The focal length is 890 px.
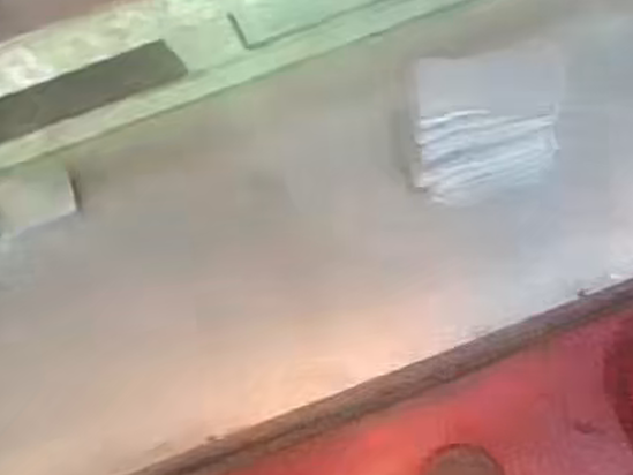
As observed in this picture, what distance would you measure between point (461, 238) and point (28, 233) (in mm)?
282

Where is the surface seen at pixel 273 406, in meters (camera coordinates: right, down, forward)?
(-0.026, 0.109, 0.582)

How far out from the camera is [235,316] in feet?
1.97

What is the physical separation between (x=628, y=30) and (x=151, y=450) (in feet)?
1.40

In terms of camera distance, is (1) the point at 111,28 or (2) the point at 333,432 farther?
(2) the point at 333,432

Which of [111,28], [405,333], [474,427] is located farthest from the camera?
[474,427]

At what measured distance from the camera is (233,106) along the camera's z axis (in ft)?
2.00

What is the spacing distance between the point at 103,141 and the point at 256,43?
0.12 metres

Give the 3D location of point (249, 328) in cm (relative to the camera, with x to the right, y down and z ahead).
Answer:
(-4.2, 6.0, 59.7)

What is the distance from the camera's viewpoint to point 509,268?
569 mm

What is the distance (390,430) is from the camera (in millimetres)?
662

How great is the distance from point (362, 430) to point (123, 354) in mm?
182

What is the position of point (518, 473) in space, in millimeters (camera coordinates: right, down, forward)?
(149, 176, 642)

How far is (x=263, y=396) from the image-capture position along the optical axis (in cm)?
58.3

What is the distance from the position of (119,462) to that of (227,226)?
16.5 centimetres

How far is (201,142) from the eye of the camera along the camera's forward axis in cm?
61.4

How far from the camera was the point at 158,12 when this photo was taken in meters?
0.53

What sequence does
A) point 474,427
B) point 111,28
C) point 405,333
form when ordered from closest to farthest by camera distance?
point 111,28
point 405,333
point 474,427

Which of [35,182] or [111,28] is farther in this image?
[35,182]

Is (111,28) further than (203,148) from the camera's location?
No

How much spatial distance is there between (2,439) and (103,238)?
0.465 feet

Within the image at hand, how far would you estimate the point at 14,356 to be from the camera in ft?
1.99

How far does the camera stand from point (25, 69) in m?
0.54
